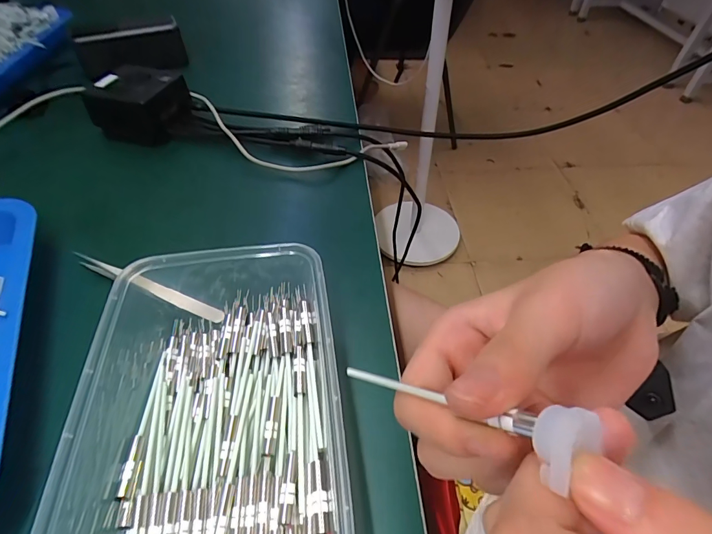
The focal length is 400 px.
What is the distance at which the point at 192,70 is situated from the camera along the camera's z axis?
1.884ft

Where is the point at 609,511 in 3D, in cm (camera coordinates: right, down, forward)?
(5.4, 5.2, 8.4)

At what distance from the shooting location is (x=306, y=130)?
0.419 meters

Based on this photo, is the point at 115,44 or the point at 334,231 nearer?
the point at 334,231

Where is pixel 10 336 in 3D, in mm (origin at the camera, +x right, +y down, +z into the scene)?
(-206, 41, 237)

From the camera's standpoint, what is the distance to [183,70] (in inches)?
22.42

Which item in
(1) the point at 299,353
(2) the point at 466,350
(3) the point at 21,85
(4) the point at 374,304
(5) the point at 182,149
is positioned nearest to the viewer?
(2) the point at 466,350

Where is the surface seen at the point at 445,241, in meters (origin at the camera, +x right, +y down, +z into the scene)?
(0.317, -0.091, 1.409)

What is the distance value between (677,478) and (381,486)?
191mm

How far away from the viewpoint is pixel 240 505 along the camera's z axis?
18.4 centimetres

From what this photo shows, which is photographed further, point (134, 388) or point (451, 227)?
point (451, 227)

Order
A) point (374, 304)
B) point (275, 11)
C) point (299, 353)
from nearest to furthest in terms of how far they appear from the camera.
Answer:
point (299, 353), point (374, 304), point (275, 11)

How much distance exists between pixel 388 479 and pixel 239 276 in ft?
0.502

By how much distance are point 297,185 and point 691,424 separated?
1.116 ft

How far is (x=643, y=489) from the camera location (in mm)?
86

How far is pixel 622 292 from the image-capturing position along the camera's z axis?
6.04 inches

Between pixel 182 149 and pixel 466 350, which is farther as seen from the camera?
pixel 182 149

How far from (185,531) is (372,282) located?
0.188 m

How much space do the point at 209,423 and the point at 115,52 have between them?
52.4cm

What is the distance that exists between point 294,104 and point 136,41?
0.234 metres

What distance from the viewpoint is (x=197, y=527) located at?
179 millimetres

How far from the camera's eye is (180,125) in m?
0.425

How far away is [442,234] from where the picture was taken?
1.407 meters
